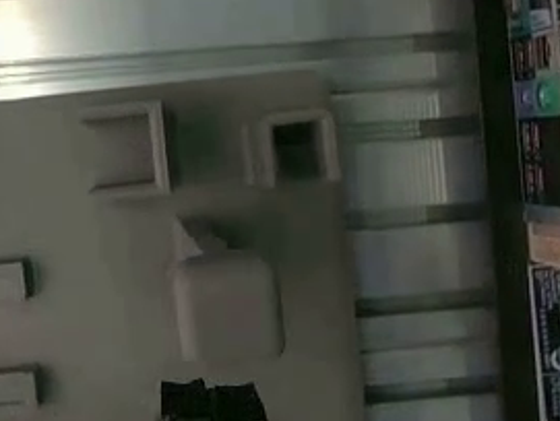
Query: How far is the surface at 133,289 from where the picture was taken?
Result: about 36.3 cm
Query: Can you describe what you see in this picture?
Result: I see a grey board with raised square frames and a rounded block-like shape on it, lying on a ribbed metallic surface with dark, colourful clutter along the right edge.
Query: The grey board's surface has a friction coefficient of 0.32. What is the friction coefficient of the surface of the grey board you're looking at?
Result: 0.32
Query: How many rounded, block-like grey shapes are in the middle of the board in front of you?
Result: Just one
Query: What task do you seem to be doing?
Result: I seem to be working over a grey fixture board, perhaps to place or pick up a part, though the exact task isn't clear.
Query: I'd like the distance from the camera to the surface at 104,261.
Result: about 35.9 cm
Query: Along the viewing direction, how far away is the grey holder tray at pixel 98,263?
Result: about 35.9 cm
Query: how far away is the surface at 356,333 from the camera in this shot
Result: about 38.5 cm
